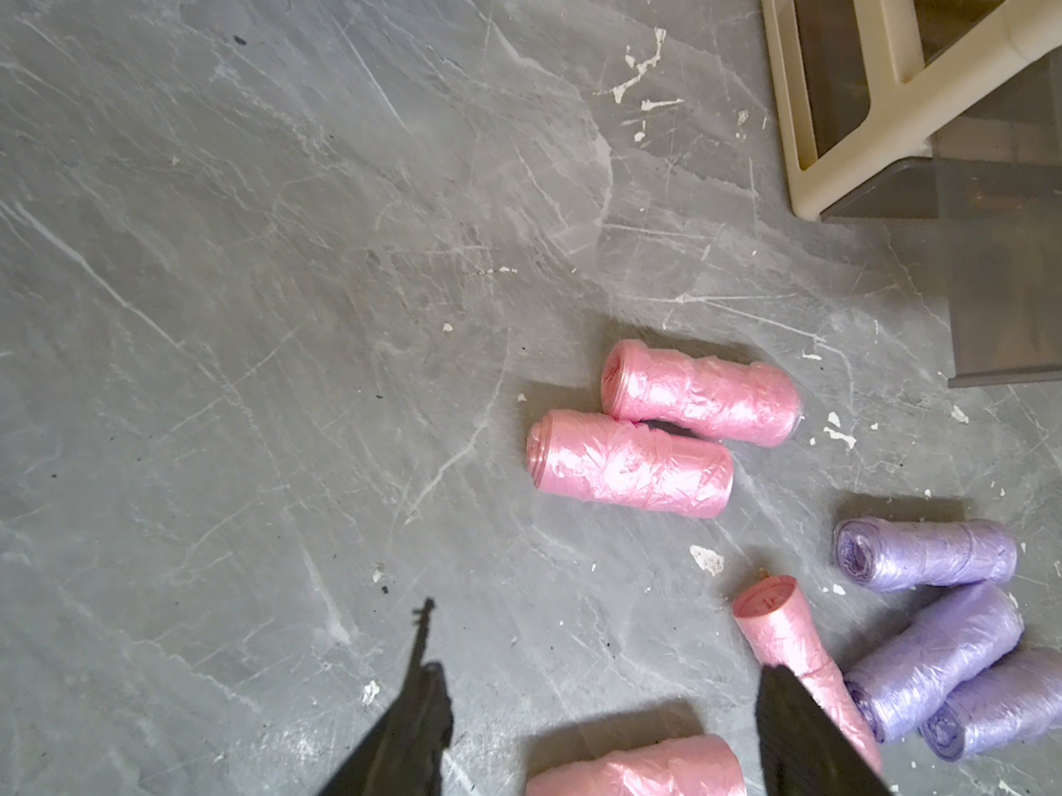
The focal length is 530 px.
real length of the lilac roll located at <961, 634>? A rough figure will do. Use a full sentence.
Taking its longest dimension, the lilac roll located at <961, 634> measures about 108 mm.
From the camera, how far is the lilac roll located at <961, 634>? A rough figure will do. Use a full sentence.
In this image, the depth of the lilac roll located at <961, 634> is roughly 292 mm.
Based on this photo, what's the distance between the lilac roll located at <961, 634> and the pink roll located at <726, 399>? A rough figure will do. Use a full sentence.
The vector from the lilac roll located at <961, 634> to the pink roll located at <726, 399> has a length of 185 mm.
